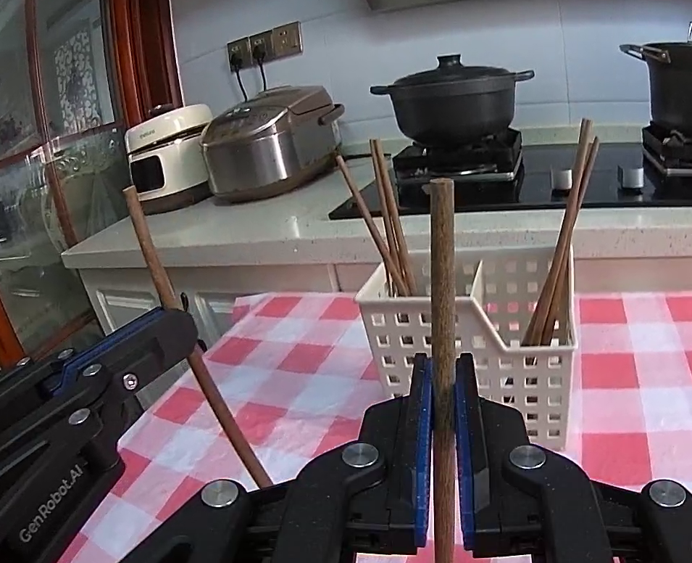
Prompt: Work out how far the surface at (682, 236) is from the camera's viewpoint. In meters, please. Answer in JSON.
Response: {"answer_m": 0.405}

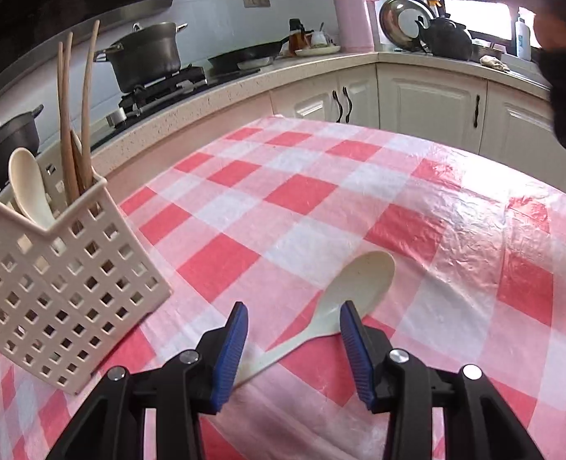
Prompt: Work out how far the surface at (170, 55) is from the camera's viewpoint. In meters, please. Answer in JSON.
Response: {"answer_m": 0.506}

